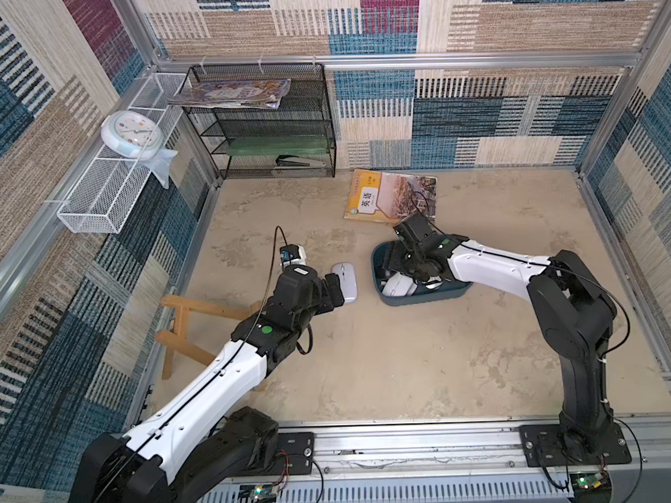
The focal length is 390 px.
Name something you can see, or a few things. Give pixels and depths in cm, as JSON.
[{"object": "black mesh desk shelf", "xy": [250, 120], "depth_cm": 110.7}, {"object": "wooden stand", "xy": [177, 338], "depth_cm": 68.5}, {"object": "magazine on shelf", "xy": [266, 93], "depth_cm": 88.7}, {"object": "black stapler", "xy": [283, 160], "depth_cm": 111.4}, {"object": "white round clock", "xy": [127, 134], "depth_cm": 76.1}]
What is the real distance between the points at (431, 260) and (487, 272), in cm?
12.2
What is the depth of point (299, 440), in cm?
76.5
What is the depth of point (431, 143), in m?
1.19
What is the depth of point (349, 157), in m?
1.21
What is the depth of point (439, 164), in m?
1.25
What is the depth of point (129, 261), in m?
0.85
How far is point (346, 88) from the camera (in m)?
1.03
